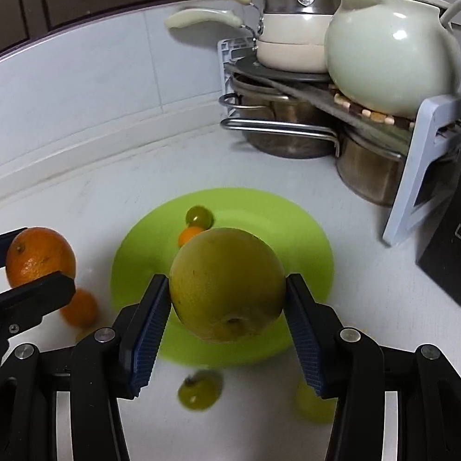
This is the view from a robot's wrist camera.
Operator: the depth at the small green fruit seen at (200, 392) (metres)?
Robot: approx. 0.172 metres
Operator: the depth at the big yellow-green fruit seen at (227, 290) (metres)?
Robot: approx. 0.098 metres
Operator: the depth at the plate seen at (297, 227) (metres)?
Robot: approx. 0.299 metres
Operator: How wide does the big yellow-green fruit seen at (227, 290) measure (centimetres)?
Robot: approx. 4.5 centimetres
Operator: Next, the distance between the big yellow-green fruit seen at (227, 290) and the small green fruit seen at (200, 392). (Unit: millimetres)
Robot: approx. 130 millimetres
